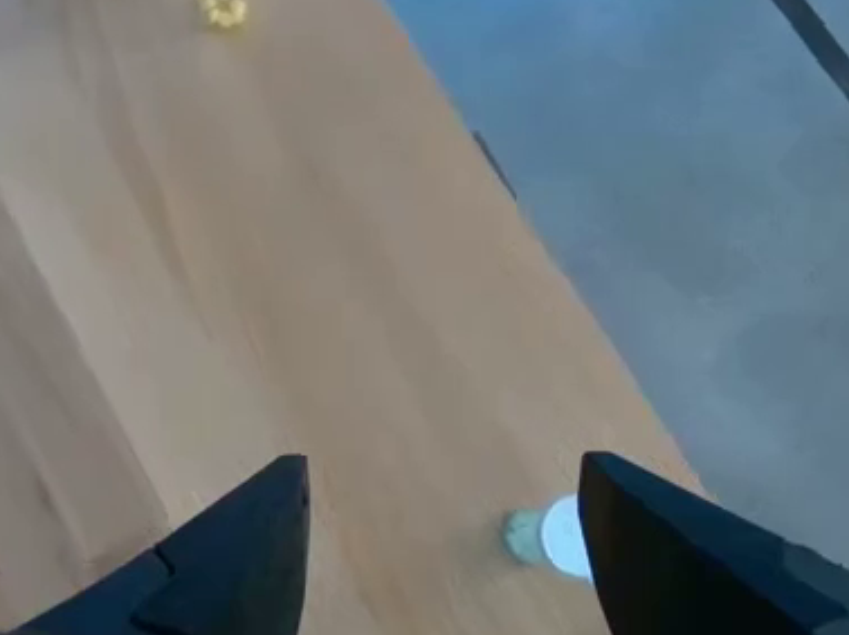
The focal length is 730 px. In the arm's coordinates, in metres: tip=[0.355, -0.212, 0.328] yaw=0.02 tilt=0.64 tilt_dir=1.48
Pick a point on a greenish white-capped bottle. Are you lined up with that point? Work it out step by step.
Greenish white-capped bottle: pixel (555, 539)
Spot straight below the gripper: (374, 533)
Gap right in the image ≈ 0.056 m
Gap up in the image ≈ -0.004 m
Image right, in the arm's axes = (cos(yaw), sin(yaw)) = (cos(0.02), sin(0.02)) = (1.000, 0.020)
Image up, in the arm's axes = (-sin(yaw), cos(yaw)) = (-0.020, 1.000)
Move = gap right · image right + gap up · image up = 0.056 · (1.000, 0.020) + (-0.004) · (-0.020, 1.000) = (0.056, -0.003) m
Target = tip + move = (0.355, -0.212) + (0.056, -0.003) = (0.411, -0.215) m
Distance to move = √(0.056² + (-0.003)²) = 0.056 m
Lined up (within 0.02 m)? 0.056 ≥ 0.02, so no
